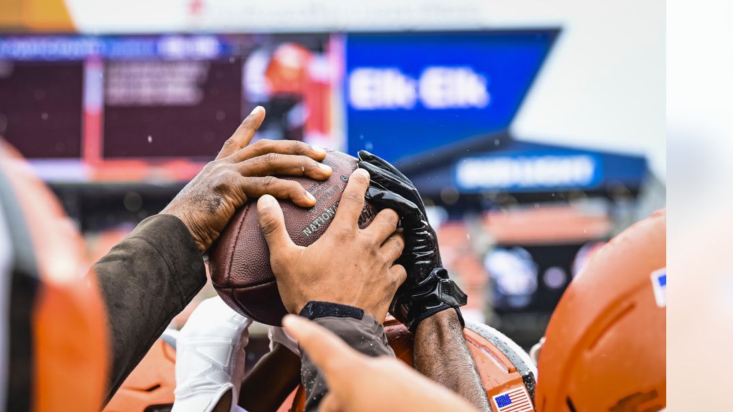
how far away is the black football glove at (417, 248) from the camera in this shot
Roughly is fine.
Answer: roughly 89 cm
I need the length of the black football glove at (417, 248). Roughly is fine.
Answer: roughly 19 cm
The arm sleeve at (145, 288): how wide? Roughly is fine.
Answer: roughly 11 cm
